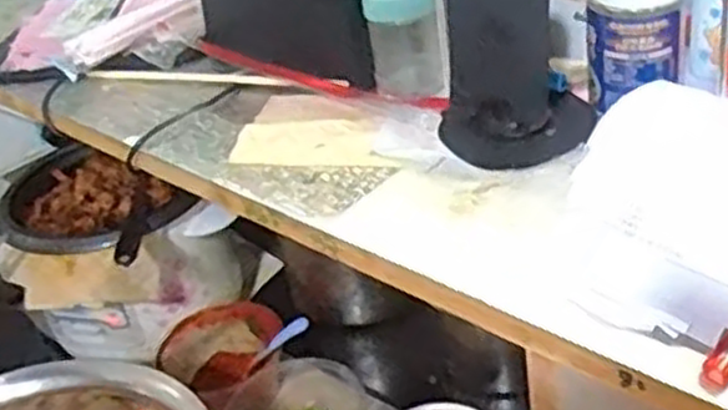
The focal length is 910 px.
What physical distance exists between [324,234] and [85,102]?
0.261m

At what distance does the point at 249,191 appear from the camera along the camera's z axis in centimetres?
53.0

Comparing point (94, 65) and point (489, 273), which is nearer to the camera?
point (489, 273)

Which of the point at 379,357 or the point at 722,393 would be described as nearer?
the point at 722,393

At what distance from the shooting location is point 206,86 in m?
0.653

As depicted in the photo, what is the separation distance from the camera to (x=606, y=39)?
0.493 m

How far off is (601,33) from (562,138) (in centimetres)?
6.6

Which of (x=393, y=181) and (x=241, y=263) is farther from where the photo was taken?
(x=241, y=263)

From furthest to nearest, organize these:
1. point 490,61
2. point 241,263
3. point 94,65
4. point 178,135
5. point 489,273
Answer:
point 241,263 > point 94,65 > point 178,135 > point 490,61 > point 489,273

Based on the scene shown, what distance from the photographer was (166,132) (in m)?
0.594

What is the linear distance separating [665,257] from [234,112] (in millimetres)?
328

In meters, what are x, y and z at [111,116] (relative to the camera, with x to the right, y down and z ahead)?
(-0.173, -0.062, 0.640)

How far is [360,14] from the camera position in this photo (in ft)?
1.888

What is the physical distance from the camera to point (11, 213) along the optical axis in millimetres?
880

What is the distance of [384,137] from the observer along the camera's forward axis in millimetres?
552

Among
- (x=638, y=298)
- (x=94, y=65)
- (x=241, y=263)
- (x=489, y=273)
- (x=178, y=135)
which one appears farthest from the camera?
(x=241, y=263)

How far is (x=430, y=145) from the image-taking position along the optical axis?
536 mm

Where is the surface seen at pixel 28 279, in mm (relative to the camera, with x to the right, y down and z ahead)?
(-285, 62, 808)

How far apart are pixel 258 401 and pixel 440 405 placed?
0.579ft

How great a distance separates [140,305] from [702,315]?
595 mm

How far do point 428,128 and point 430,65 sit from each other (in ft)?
0.262

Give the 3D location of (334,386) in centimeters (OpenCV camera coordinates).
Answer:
(-2.5, 16.9, 87.0)

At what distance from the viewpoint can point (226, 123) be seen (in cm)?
60.3
